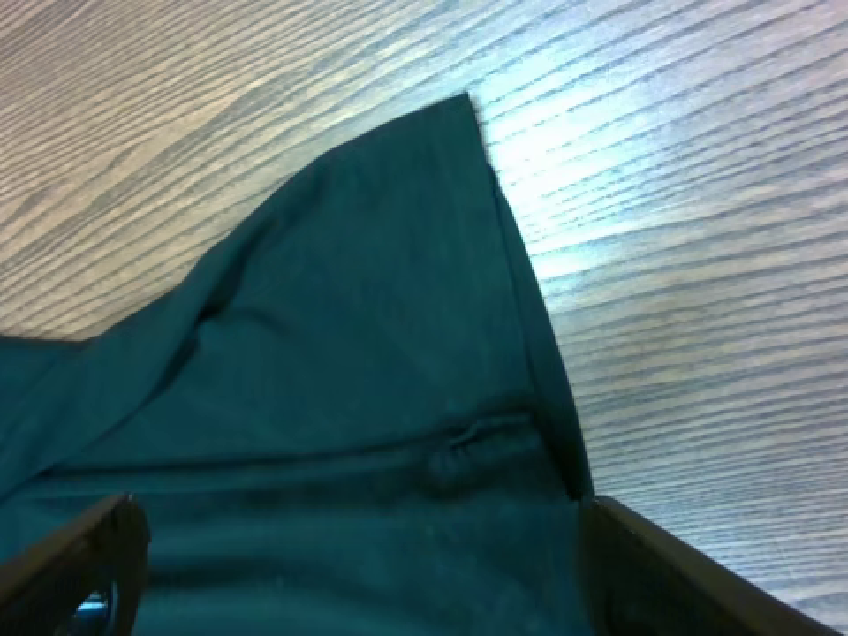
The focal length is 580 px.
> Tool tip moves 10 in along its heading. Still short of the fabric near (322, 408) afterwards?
No
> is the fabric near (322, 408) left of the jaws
Yes
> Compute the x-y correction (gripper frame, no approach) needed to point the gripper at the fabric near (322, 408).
0.8 in left and 3.7 in down
